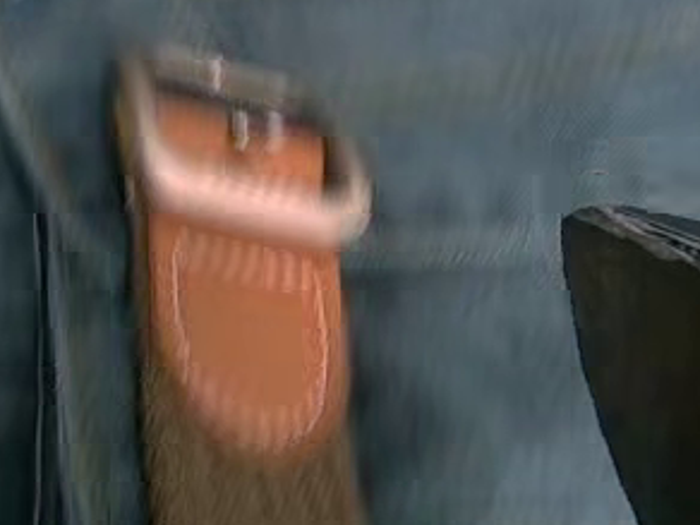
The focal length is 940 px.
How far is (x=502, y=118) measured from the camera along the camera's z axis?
0.170 meters

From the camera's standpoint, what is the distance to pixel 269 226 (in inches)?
5.35

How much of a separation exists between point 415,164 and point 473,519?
0.193 feet

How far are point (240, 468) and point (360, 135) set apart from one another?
0.065 m

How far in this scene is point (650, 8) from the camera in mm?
181

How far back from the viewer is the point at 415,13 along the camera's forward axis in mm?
175

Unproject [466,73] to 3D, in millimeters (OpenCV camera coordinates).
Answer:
(21, -34, 172)

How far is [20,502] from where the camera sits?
5.08 inches

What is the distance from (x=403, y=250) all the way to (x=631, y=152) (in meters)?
0.047

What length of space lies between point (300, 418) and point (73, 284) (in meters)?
0.043

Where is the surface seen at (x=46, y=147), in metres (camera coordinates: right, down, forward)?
(-0.052, -0.020, 0.156)

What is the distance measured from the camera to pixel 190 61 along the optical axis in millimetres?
160

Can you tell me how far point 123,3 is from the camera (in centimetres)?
16.8

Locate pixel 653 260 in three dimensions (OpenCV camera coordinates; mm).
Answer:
(26, -1, 88)

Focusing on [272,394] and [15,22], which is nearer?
[272,394]

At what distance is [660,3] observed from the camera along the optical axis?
182 millimetres

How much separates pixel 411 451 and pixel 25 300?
0.206 ft

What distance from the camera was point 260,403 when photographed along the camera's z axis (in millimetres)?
127
